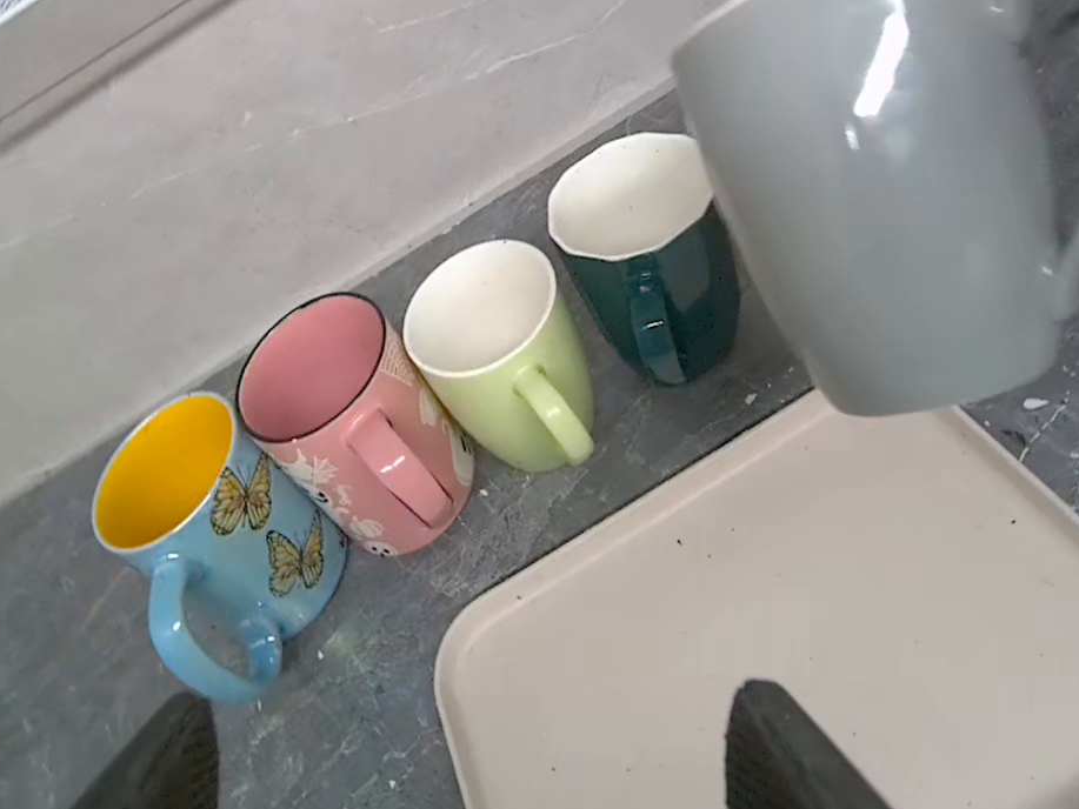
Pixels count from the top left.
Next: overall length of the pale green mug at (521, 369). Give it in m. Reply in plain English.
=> The span of the pale green mug at (521, 369) along its longest direction is 0.117 m.
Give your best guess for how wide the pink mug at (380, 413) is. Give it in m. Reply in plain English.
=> The breadth of the pink mug at (380, 413) is about 0.077 m.
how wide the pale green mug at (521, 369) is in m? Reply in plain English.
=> The width of the pale green mug at (521, 369) is 0.074 m.
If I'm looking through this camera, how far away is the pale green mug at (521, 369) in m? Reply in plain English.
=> The pale green mug at (521, 369) is at a depth of 0.367 m.
